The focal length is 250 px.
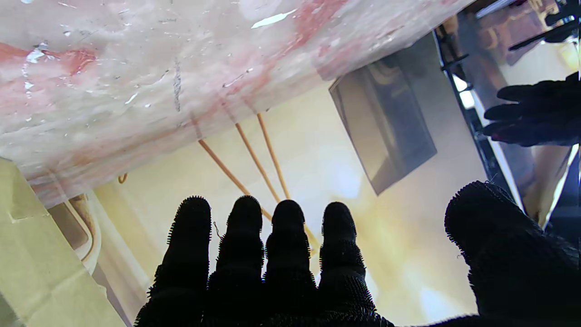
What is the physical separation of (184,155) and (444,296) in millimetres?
914

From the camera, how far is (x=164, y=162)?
1.737 feet

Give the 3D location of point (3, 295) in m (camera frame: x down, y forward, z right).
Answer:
(0.065, 0.120, -0.141)

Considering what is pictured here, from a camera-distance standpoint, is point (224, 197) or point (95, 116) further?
point (224, 197)

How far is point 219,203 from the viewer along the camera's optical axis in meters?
0.573

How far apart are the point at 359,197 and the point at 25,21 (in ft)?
2.459

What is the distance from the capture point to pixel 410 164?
86.3 cm

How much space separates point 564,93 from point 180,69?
37.2 centimetres

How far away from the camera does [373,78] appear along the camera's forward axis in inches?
32.17

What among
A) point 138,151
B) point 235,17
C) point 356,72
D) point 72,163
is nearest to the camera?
point 235,17

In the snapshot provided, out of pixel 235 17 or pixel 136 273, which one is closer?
pixel 235 17

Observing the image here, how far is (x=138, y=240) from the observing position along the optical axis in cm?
48.6

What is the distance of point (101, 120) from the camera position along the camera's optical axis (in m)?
0.220

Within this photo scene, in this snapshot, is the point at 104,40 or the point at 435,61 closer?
the point at 104,40

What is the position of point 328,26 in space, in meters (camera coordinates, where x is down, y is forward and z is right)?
(-0.164, 0.289, 0.049)

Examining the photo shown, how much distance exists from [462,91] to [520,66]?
0.645m

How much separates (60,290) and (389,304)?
765mm

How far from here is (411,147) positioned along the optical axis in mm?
872

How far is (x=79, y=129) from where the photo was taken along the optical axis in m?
0.213

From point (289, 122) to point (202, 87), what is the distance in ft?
1.366

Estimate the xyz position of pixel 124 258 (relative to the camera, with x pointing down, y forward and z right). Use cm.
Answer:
(17.2, 46.3, -30.4)

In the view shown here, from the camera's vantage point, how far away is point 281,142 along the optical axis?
25.95 inches

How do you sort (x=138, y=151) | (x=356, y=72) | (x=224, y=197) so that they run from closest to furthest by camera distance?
(x=138, y=151) → (x=224, y=197) → (x=356, y=72)
